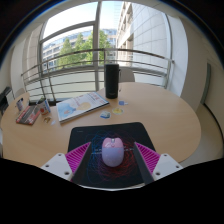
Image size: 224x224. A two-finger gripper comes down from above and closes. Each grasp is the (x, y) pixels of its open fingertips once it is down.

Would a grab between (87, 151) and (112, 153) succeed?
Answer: No

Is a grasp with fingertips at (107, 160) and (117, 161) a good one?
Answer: No

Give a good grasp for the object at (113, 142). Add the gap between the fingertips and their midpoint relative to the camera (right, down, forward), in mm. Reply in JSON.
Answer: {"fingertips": [[98, 152], [126, 152]], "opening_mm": 86, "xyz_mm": [2, 127, 249]}

